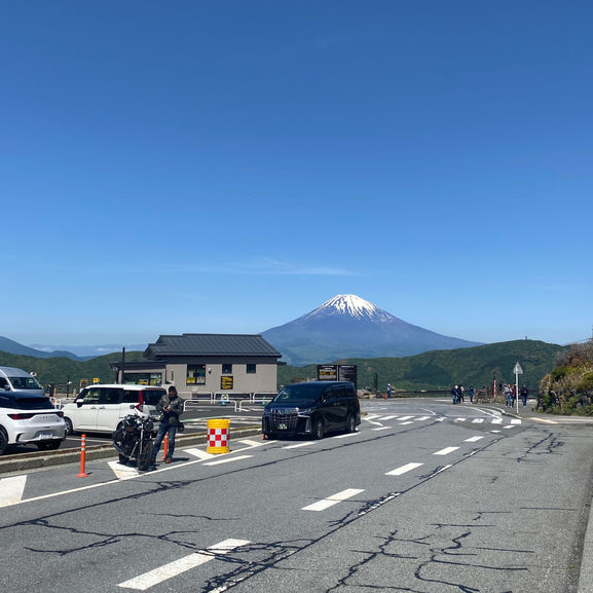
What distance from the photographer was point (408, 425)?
30685mm

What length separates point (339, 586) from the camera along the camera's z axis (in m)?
6.62

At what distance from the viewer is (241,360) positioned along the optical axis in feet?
204

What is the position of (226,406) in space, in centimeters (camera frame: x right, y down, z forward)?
(-482, 760, 4594)

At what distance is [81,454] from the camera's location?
13929 millimetres

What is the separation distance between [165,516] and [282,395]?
1411cm

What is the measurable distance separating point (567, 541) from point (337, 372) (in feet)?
151

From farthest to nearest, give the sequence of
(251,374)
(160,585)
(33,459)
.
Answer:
(251,374)
(33,459)
(160,585)

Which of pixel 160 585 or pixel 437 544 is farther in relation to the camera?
pixel 437 544

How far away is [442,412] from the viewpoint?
43649 millimetres

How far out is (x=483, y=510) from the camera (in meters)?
10.7

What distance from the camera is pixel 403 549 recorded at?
815 centimetres

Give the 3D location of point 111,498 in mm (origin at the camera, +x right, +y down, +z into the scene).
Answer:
(-3149, 3452, 11359)

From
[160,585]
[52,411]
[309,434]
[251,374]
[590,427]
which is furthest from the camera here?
[251,374]

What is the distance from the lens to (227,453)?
60.4 ft

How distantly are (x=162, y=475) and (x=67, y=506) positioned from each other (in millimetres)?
3732

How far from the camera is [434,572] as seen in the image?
23.6ft

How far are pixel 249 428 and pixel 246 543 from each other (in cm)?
1669

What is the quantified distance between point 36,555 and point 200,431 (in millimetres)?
17497

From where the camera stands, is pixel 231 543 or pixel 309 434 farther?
pixel 309 434

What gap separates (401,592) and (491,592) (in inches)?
35.1

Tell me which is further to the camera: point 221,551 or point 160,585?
point 221,551

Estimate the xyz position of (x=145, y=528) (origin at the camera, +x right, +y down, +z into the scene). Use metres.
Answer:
(-2.05, 3.16, 9.07)
